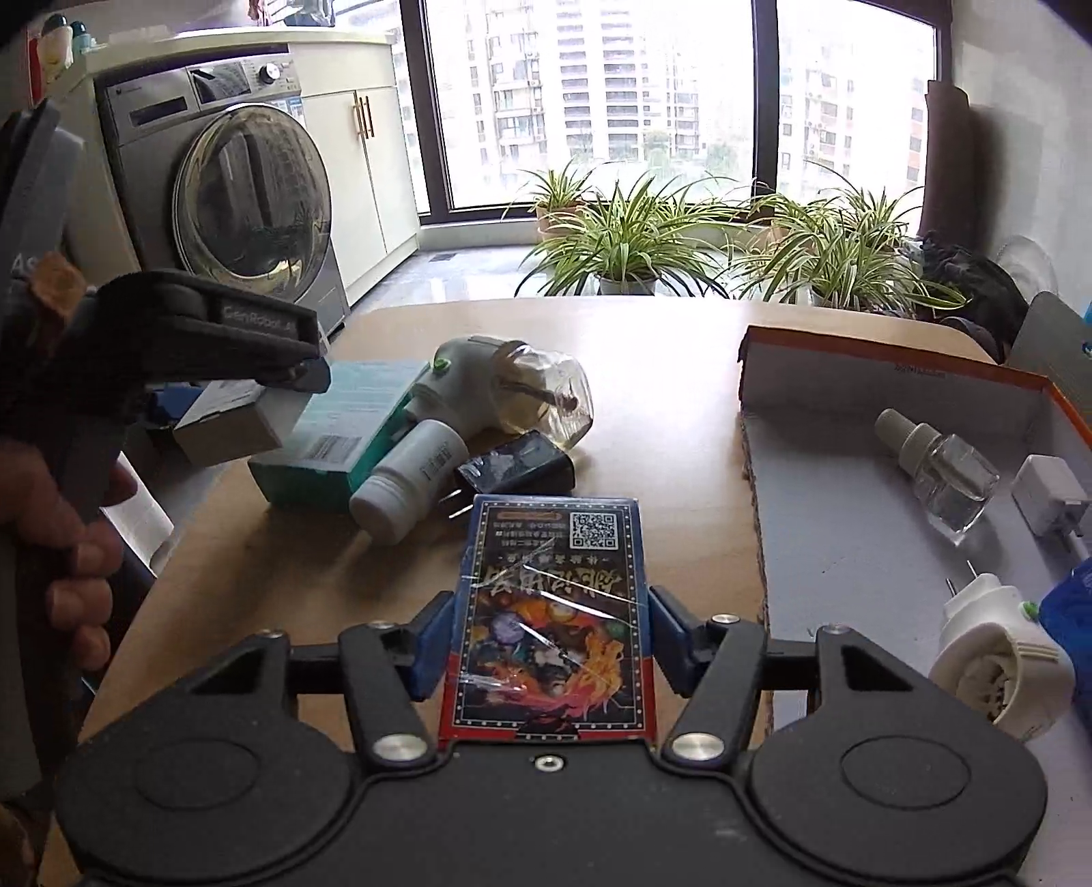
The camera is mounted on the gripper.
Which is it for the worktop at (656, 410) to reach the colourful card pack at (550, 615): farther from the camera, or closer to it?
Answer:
closer
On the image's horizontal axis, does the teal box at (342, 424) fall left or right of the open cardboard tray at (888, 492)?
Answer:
left
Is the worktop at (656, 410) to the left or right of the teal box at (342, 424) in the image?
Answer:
right
